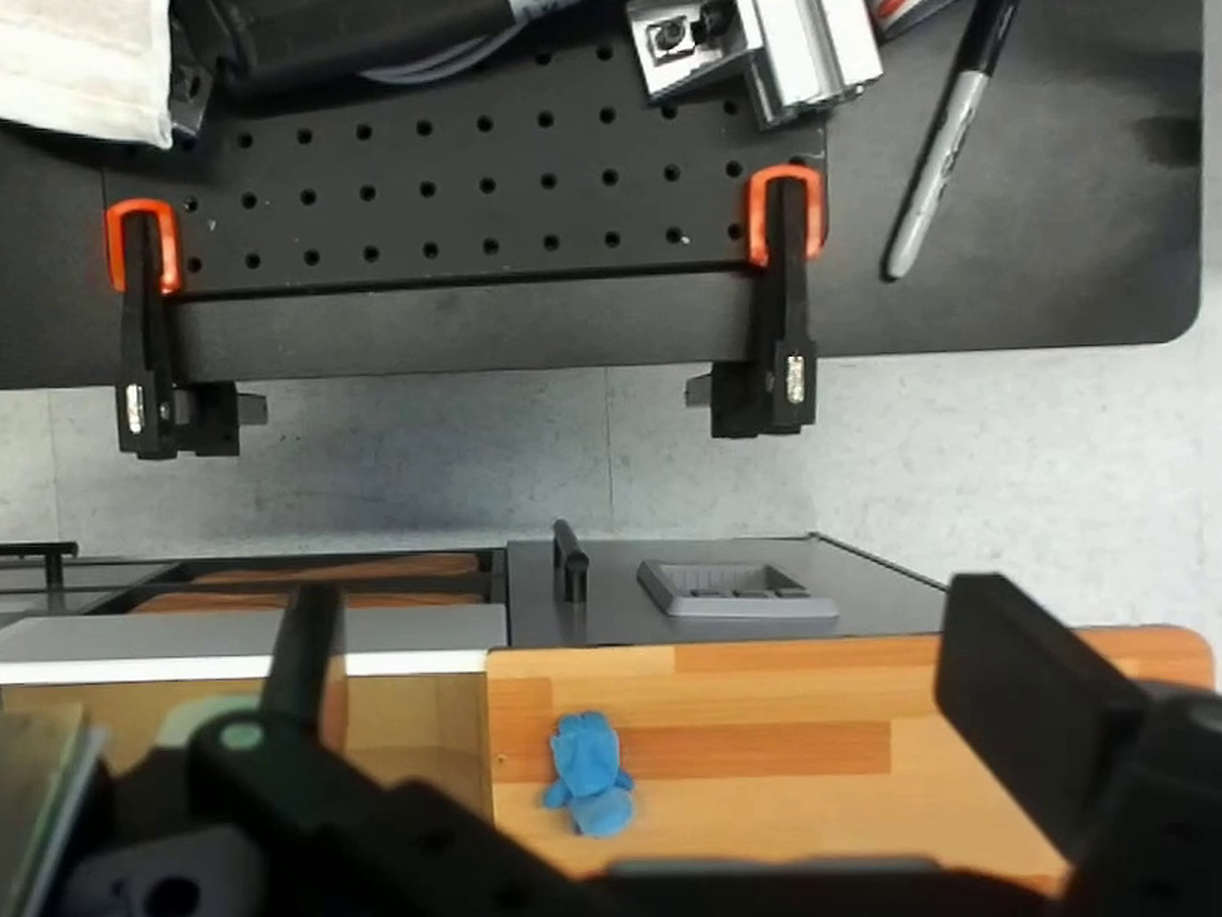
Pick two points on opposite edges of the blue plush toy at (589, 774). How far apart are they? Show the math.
Actual span ≈ 6.3 cm
Opposite edges: (589, 712), (589, 835)
Span in pixels = 835 - 712 = 123 px
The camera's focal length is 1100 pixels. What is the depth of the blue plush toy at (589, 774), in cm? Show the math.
Distance from the camera = focal length * actual span / span in pixels = 1100 * 6.3 / 123 = 56.3 cm
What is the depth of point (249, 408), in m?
0.655
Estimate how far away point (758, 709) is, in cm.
61.5
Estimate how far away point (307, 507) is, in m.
1.227
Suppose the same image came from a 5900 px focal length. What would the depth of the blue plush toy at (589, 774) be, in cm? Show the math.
Distance from the camera = focal length * actual span / span in pixels = 5900 * 6.3 / 123 = 302.2 cm
